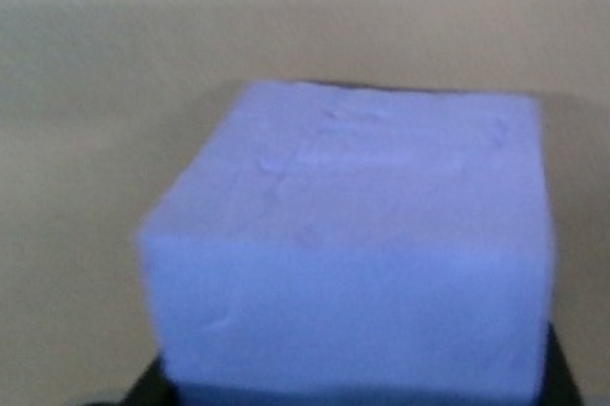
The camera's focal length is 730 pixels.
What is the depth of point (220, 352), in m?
0.12
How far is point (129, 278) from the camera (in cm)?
18.1
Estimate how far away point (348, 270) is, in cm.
11.4
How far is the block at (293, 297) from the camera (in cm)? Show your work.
Physical size: about 6.4 cm
Endpoints: (147, 290), (548, 311)
Apparent size = sqrt((548 - 147)^2 + (311 - 290)^2) = 402 px
Distance = focal length * physical size / apparent size = 730 * 6.4 / 402 = 11.6 cm
